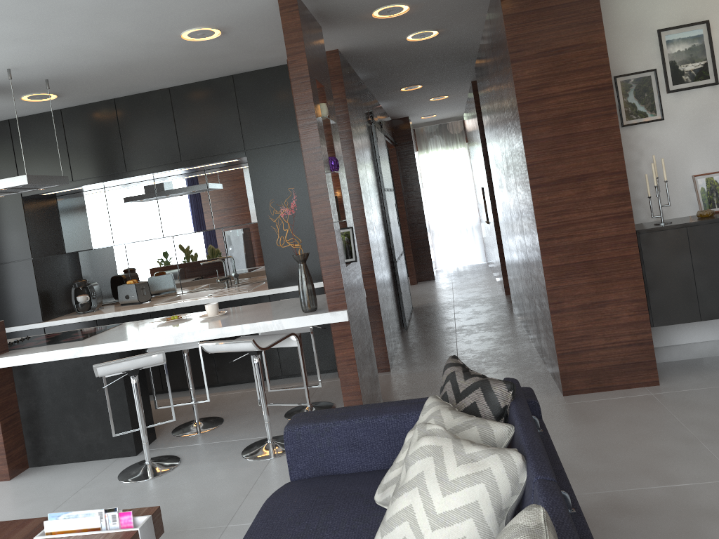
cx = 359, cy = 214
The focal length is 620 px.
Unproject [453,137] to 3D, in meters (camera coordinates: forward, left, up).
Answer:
(10.73, -1.63, 1.32)

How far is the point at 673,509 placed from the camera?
7.69 feet

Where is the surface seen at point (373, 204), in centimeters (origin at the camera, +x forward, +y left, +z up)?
(551, -13, 9)

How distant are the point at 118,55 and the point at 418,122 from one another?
6.95m

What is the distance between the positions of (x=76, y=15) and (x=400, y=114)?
20.7ft

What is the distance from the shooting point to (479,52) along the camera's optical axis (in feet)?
18.5

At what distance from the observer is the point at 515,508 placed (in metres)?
1.60

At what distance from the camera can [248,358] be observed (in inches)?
203

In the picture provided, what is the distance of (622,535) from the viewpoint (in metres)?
2.23

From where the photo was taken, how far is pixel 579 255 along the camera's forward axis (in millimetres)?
3670

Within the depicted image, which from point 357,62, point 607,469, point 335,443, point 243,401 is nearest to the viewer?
point 335,443

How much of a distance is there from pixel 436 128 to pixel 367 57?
5663 mm

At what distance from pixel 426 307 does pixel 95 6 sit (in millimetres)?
5196

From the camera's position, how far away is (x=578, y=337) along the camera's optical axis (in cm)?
369

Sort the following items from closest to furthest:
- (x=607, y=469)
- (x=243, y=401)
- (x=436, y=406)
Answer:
(x=436, y=406)
(x=607, y=469)
(x=243, y=401)

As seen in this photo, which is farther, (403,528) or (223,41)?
(223,41)

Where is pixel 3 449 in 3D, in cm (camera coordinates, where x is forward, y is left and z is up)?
(380, 218, -144)

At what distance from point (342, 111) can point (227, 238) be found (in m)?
1.83

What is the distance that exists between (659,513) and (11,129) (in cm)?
547

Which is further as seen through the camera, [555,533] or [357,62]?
[357,62]

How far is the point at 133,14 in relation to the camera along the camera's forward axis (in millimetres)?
3387

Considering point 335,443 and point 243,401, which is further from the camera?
point 243,401

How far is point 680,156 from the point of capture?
398cm
